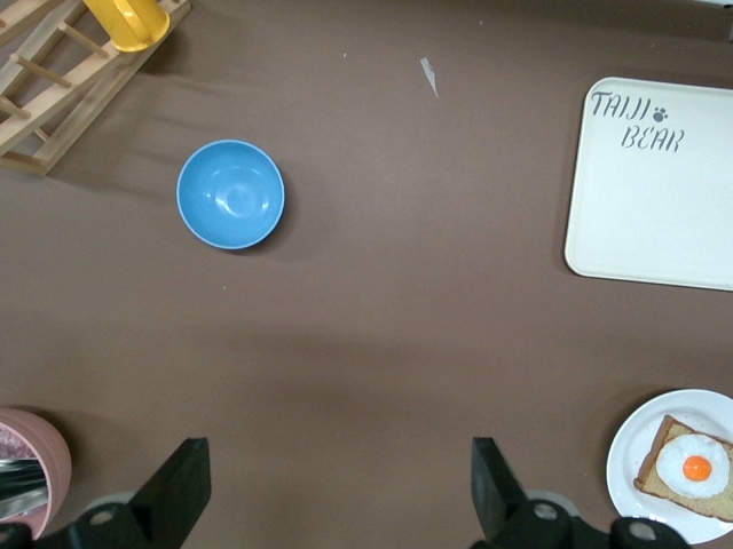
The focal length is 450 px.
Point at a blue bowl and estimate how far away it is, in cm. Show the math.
Position in the image: (230, 195)
Edge pixels: (191, 156), (268, 232)
Size in the image = sqrt((268 - 191)^2 + (232 - 156)^2) = 108 px
True size ≈ 13.1 cm
Distance from the camera = focal length * true size / size in the image = 450 * 13.1 / 108 = 54.6 cm
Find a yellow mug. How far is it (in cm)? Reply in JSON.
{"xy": [135, 23], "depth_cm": 49.1}
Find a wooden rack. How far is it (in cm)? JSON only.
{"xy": [87, 86], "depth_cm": 53.8}
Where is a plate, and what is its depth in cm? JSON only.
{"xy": [706, 411], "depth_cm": 60.7}
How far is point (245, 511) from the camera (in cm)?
64.1
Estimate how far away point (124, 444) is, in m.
0.632
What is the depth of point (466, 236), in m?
0.605
